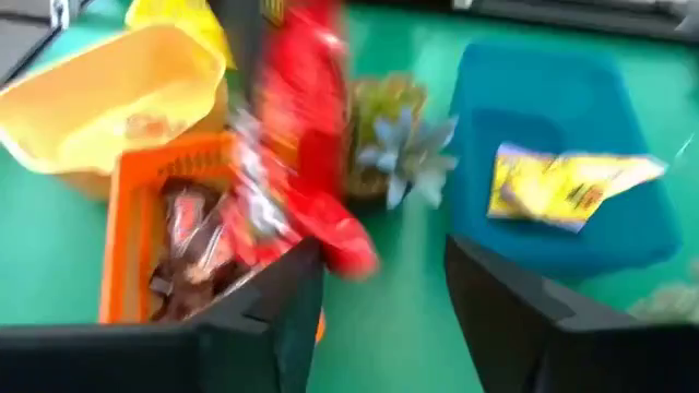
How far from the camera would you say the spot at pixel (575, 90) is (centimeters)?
The camera is 31.0 cm from the spot at pixel (575, 90).
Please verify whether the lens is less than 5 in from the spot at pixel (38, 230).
No
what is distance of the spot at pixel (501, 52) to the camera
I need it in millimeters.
Its depth is about 311 mm.
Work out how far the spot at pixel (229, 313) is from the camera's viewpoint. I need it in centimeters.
Somewhere near 6.1 cm.
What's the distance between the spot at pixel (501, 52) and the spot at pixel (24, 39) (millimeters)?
Just about 477 mm.
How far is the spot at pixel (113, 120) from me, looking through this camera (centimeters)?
The camera is 31.2 cm from the spot at pixel (113, 120).
